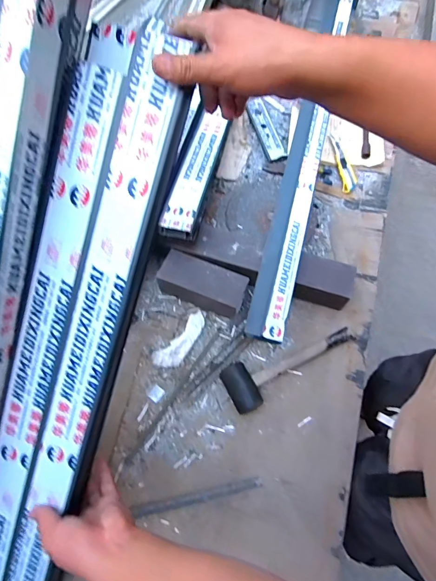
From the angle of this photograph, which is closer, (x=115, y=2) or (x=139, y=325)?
(x=139, y=325)

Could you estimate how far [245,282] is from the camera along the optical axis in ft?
2.554

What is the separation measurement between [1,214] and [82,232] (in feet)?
0.257

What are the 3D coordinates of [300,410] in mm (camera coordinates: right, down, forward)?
(173, 253, 722)

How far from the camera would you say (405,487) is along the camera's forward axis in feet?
1.481

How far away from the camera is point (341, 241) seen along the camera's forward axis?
0.864 m

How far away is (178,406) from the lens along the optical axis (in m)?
0.734

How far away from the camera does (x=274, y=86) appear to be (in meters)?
0.329

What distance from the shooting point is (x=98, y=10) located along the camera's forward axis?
44.27 inches

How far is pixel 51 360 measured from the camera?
423 millimetres

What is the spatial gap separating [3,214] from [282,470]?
646 millimetres

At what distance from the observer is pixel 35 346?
0.422 meters

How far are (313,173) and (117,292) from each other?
0.594 metres

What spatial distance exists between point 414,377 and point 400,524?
0.872ft

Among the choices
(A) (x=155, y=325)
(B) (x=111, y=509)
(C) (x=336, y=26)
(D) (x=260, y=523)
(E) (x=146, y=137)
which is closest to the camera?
(E) (x=146, y=137)

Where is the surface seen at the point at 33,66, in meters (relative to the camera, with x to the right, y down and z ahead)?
(-0.168, -0.204, 0.313)

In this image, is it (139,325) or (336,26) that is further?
(336,26)

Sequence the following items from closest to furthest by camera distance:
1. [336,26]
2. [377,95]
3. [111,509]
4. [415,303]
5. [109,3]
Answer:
[377,95] → [111,509] → [336,26] → [109,3] → [415,303]

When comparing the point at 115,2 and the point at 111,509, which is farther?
the point at 115,2

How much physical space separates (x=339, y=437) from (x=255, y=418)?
17.0cm

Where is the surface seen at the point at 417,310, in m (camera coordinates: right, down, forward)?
(0.903, 0.092, 1.556)

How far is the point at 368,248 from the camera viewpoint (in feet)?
2.782

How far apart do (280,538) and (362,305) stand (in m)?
0.509
